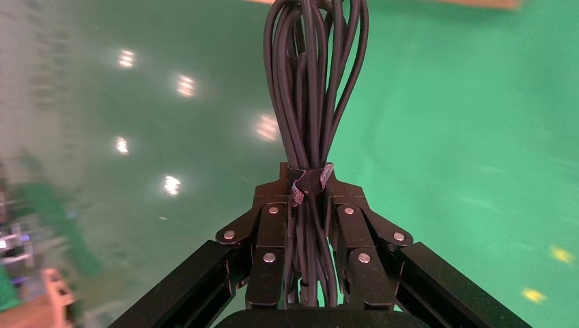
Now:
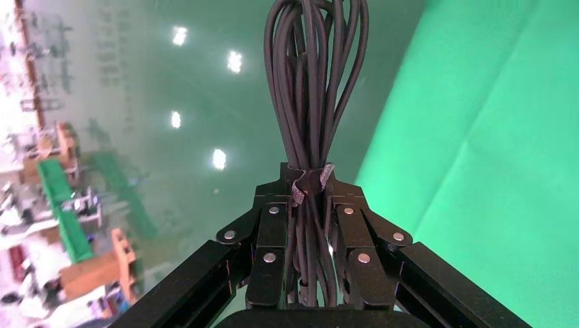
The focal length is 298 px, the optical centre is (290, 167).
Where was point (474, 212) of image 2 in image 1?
hidden
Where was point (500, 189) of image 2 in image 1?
[381, 193]
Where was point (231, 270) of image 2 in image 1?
on the gripper
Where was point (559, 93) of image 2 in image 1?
[414, 105]
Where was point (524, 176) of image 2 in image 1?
[397, 180]
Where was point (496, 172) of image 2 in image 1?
[376, 178]
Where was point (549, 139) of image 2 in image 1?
[411, 145]
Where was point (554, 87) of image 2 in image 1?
[409, 100]
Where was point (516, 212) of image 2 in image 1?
[395, 213]
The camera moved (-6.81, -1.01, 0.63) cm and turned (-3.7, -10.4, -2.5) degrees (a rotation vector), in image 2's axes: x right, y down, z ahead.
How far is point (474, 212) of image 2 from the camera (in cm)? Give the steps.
In image 1: hidden, so can't triangulate
Depth by eye ≈ 37.8 cm
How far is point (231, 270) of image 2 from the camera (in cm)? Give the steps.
In image 1: it moves with the camera, so can't triangulate
Depth by eye ≈ 10.3 cm
